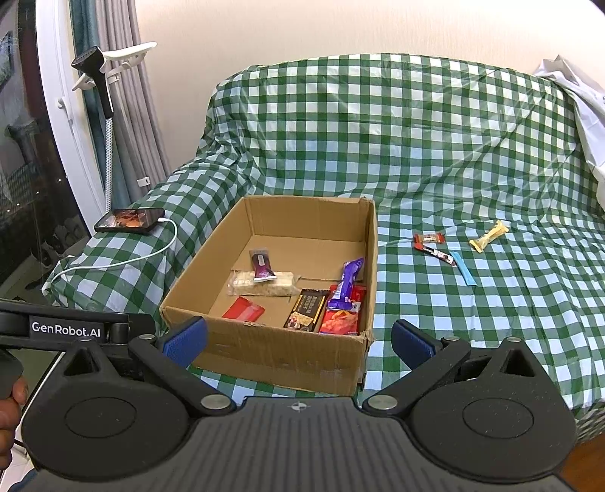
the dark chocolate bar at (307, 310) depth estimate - 16.8 inches.
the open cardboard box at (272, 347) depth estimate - 12.6 inches.
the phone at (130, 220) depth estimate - 18.7 inches.
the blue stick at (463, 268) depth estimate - 20.1 inches.
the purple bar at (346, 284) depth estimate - 17.3 inches.
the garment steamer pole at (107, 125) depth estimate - 26.2 inches.
